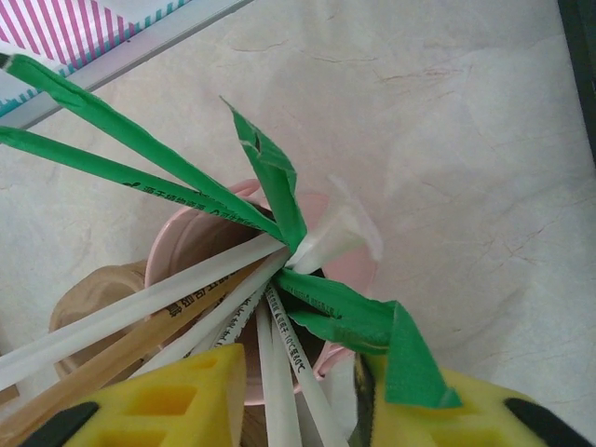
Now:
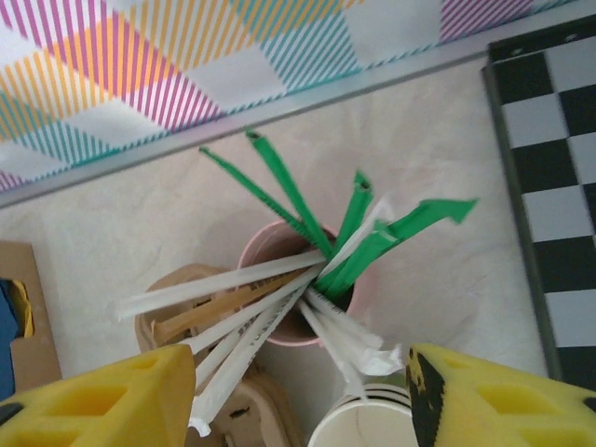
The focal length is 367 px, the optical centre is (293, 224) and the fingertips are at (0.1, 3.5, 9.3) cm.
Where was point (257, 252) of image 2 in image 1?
[178, 252]
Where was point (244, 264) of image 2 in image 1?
[156, 278]
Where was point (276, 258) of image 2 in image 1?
[209, 255]
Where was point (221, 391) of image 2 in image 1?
out of view
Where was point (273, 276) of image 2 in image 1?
[208, 284]
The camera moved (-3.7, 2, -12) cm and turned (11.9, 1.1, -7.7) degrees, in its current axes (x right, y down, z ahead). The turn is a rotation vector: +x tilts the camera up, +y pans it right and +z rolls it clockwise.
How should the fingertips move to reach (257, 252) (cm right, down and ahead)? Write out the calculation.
Same point in image 1: (178, 252)
Lens distortion: small
Corrected for the turn = (178, 252) rotated by (-11.9, -1.1, 7.7) degrees = (158, 314)
Disparity in x = 158 - 257 = -99 px
Pixels from centre = 158 - 293 = -135 px
Depth = (focal length * move right - pixels from centre * move ahead) / disparity = (367 * (-3.7) - (-135) * (-12)) / (-99) = (-1357.9 - 1620) / (-99) = -2977.9 / (-99) = 30.1 cm
Right of the camera = (x - centre x) * depth / focal length = (257 - 293) * 30.1 / 367 = -3.0 cm
Down from the camera = (y - centre y) * depth / focal length = (252 - 224) * 30.1 / 367 = 2.3 cm
From the fingertips = (right, down, depth) - fingertips = (-3.0, 2.3, 30.1) - (0.1, 3.5, 9.3) = (-3.1, -1.2, 20.8) cm
Between the fingers? no
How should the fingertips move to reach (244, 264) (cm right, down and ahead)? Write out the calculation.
Same point in image 1: (156, 278)
Lens distortion: small
Corrected for the turn = (156, 278) rotated by (-11.9, -1.1, 7.7) degrees = (129, 339)
Disparity in x = 129 - 244 = -115 px
Pixels from centre = 129 - 293 = -164 px
Depth = (focal length * move right - pixels from centre * move ahead) / disparity = (367 * (-3.7) - (-164) * (-12)) / (-115) = (-1357.9 - 1968) / (-115) = -3325.9 / (-115) = 28.9 cm
Right of the camera = (x - centre x) * depth / focal length = (244 - 293) * 28.9 / 367 = -3.9 cm
Down from the camera = (y - centre y) * depth / focal length = (264 - 224) * 28.9 / 367 = 3.1 cm
From the fingertips = (right, down, depth) - fingertips = (-3.9, 3.1, 28.9) - (0.1, 3.5, 9.3) = (-4.0, -0.4, 19.6) cm
Between the fingers? no
